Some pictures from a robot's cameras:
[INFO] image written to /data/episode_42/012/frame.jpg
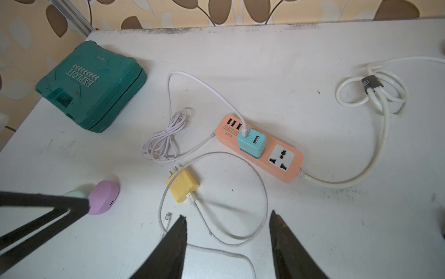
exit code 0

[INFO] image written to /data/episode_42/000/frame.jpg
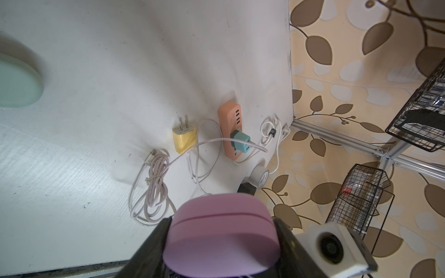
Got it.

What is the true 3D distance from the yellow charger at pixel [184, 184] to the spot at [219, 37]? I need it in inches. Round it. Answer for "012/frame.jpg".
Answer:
16 inches
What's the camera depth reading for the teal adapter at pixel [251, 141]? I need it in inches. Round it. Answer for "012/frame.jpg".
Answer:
9 inches
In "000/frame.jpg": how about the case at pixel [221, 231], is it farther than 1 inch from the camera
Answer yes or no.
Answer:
yes
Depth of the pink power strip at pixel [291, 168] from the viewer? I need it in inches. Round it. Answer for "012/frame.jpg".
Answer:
10 inches
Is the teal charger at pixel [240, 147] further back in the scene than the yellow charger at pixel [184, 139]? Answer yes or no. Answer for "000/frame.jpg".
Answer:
yes
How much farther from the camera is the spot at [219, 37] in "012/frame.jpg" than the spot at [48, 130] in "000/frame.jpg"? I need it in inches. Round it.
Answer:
12 inches
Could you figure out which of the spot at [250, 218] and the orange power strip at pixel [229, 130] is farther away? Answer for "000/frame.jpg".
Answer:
the orange power strip at pixel [229, 130]
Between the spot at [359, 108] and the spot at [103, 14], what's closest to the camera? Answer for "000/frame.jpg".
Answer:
the spot at [103, 14]
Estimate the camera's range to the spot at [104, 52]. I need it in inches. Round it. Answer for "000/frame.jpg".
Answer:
7 inches
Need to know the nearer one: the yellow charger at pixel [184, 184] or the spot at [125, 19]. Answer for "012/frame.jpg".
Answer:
the yellow charger at pixel [184, 184]
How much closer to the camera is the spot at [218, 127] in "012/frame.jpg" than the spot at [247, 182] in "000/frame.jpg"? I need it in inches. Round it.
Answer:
13 inches
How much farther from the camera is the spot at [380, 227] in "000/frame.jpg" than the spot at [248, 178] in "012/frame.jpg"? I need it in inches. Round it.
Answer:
12 inches
